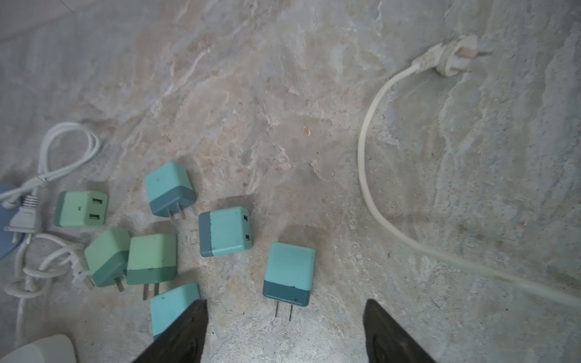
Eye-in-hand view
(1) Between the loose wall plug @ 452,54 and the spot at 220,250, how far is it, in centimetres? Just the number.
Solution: 27.1
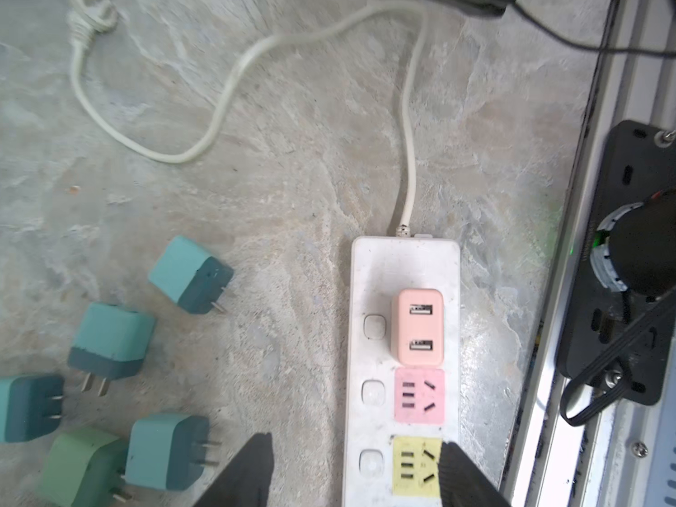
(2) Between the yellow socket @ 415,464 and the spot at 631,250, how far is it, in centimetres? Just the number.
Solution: 20.0
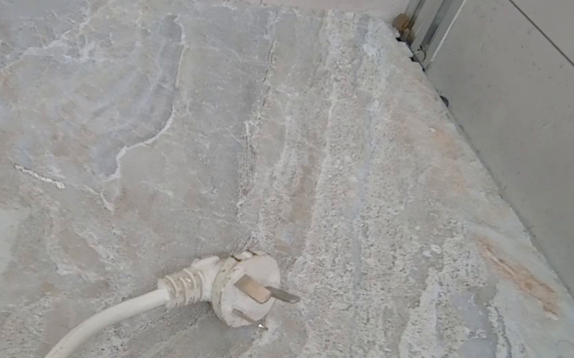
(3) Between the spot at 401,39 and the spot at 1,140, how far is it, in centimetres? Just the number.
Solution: 37.4
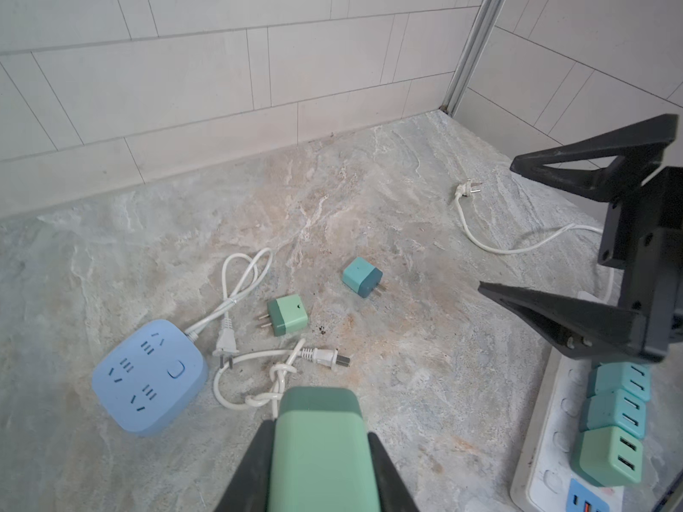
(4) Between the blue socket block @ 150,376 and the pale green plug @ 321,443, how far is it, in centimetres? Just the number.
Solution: 30.5
